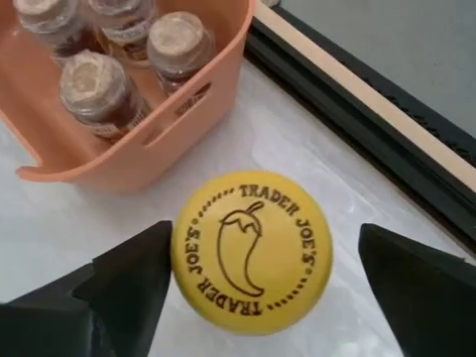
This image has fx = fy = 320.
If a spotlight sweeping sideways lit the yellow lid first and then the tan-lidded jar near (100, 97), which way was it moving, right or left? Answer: left
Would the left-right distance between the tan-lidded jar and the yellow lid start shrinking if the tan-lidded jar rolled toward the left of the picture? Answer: no
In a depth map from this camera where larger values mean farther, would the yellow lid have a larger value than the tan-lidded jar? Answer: no
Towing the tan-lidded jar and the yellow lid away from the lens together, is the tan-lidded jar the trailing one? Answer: no
